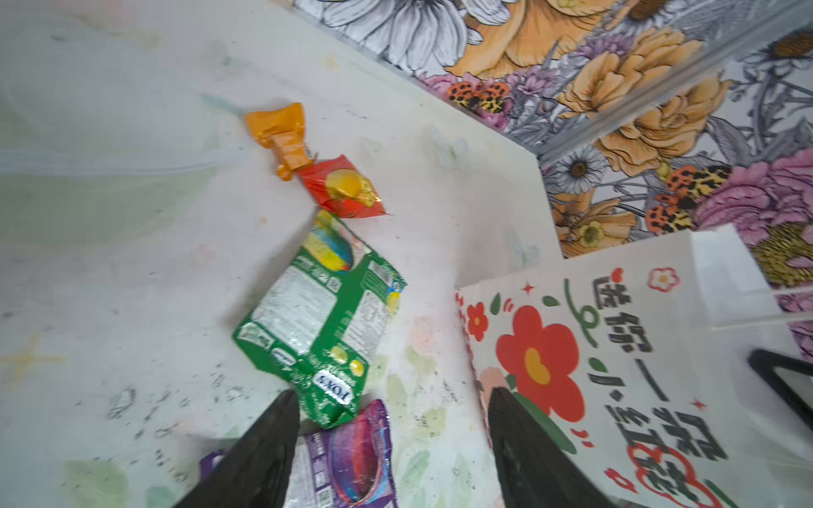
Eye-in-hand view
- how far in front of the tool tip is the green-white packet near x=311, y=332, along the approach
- 0.140 m
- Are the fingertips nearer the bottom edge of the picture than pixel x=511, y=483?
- no
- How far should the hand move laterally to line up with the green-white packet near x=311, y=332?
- left 0.080 m
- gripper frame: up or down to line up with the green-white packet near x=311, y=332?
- down
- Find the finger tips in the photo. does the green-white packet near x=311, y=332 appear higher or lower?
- higher
